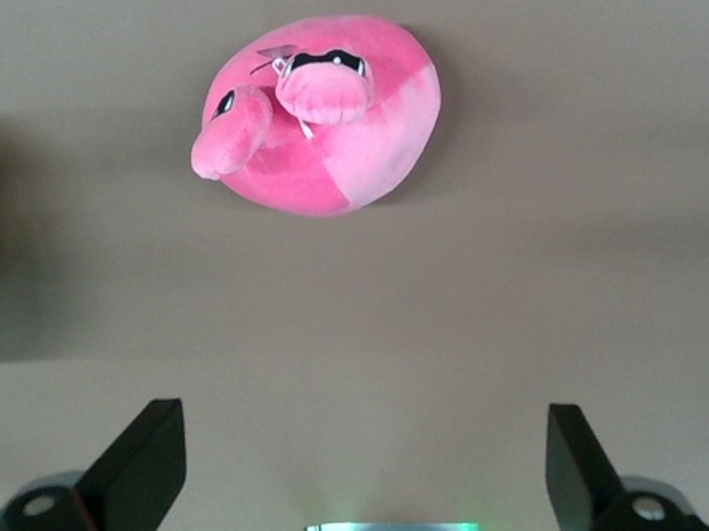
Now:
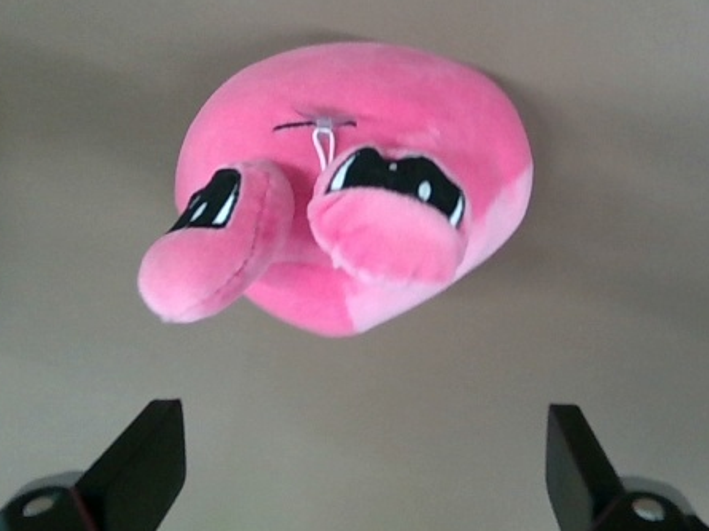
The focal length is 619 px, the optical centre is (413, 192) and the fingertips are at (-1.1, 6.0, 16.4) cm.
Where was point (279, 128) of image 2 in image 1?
[253, 72]
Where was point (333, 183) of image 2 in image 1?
[285, 72]
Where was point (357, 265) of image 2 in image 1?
[309, 109]
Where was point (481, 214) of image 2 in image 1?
[395, 90]
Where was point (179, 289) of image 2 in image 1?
[213, 148]
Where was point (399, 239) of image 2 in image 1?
[326, 84]
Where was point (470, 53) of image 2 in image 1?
[376, 14]
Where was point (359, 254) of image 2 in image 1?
[307, 100]
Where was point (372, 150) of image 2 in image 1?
[304, 54]
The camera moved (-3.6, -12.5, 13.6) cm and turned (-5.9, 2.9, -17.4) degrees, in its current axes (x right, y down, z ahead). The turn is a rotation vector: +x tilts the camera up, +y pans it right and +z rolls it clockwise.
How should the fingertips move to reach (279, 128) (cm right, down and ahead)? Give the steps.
In image 1: (253, 72)
Lens distortion: small
Corrected for the turn = (253, 72) rotated by (5.9, -2.9, 17.4) degrees = (269, -46)
Shift in y = -46 - 128 = -174 px
Pixels from centre = -46 - 192 = -238 px
Depth = (focal length * move down - pixels from centre * move ahead) / shift = (619 * (-12.5) - (-238) * 13.6) / (-174) = (-7737.5 - (-3236.8)) / (-174) = -4500.7 / (-174) = 25.9 cm
Right of the camera = (x - centre x) * depth / focal length = (279 - 413) * 25.9 / 619 = -5.6 cm
Down from the camera = (y - centre y) * depth / focal length = (128 - 192) * 25.9 / 619 = -2.7 cm
From the fingertips = (right, down, depth) - fingertips = (-5.6, -2.7, 25.9) - (-1.1, 6.0, 16.4) = (-4.5, -8.7, 9.5) cm
Between the fingers? no
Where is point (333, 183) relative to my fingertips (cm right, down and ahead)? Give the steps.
In image 1: (285, 72)
Lens distortion: small
Corrected for the turn = (285, 72) rotated by (5.9, -2.9, 17.4) degrees = (302, -36)
Shift in y = -36 - 183 = -219 px
Pixels from centre = -36 - 192 = -228 px
Depth = (focal length * move down - pixels from centre * move ahead) / shift = (619 * (-12.5) - (-228) * 13.6) / (-219) = (-7737.5 - (-3100.8)) / (-219) = -4636.7 / (-219) = 21.2 cm
Right of the camera = (x - centre x) * depth / focal length = (333 - 413) * 21.2 / 619 = -2.7 cm
Down from the camera = (y - centre y) * depth / focal length = (183 - 192) * 21.2 / 619 = -0.3 cm
From the fingertips = (right, down, depth) - fingertips = (-2.7, -0.3, 21.2) - (-1.1, 6.0, 16.4) = (-1.6, -6.3, 4.8) cm
Between the fingers? no
